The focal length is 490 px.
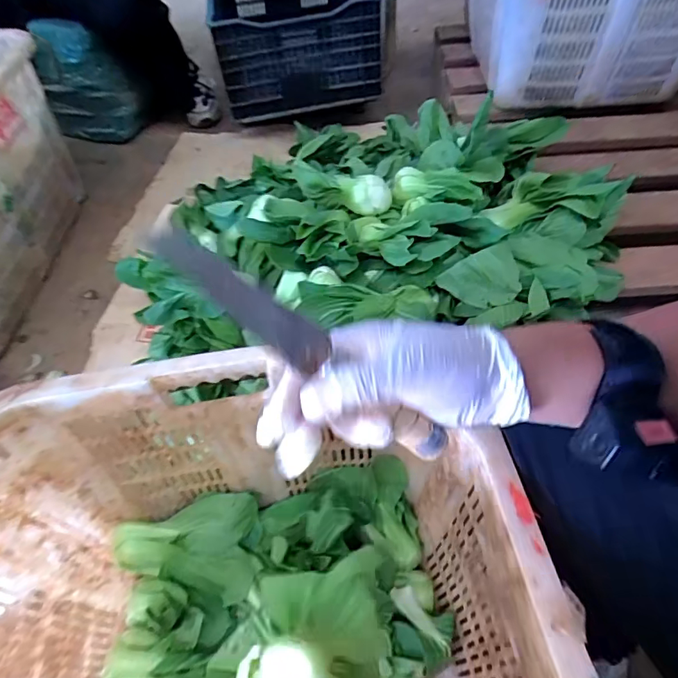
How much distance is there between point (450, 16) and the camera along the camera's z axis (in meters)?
1.64

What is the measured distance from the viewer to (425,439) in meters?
0.28

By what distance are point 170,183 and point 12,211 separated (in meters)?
0.37

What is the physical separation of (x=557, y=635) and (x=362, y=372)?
0.22 metres

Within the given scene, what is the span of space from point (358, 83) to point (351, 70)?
3.8 centimetres

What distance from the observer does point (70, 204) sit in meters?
1.05

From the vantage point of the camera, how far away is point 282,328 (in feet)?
0.86

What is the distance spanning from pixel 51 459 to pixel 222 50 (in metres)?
0.91

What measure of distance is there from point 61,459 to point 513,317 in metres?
0.52

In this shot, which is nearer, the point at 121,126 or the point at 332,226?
the point at 332,226

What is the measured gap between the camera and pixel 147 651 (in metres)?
0.57

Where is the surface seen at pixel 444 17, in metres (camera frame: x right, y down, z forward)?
(0.356, -1.092, 1.628)

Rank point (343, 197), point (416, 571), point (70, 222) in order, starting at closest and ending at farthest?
point (416, 571) → point (343, 197) → point (70, 222)

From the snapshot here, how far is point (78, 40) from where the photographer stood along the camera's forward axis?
3.411ft

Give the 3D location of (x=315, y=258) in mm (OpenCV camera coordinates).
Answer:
(-30, -103, 611)

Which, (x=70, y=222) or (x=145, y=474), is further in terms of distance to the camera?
(x=70, y=222)

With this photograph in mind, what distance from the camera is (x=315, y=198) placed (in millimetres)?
751

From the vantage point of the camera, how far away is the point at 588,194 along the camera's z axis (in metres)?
0.66

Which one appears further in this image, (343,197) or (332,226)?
(343,197)

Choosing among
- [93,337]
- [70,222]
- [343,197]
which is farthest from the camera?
[70,222]

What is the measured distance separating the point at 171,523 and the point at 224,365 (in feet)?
0.92

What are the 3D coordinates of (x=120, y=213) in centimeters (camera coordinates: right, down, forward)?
(-49.4, -28.5, 107.9)

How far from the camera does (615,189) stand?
2.136 feet
